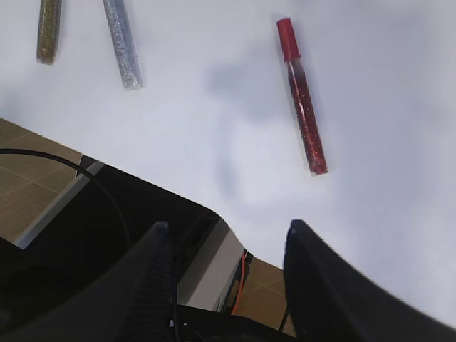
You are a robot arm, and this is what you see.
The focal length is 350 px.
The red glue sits 19.1 cm from the gripper's fingertips.
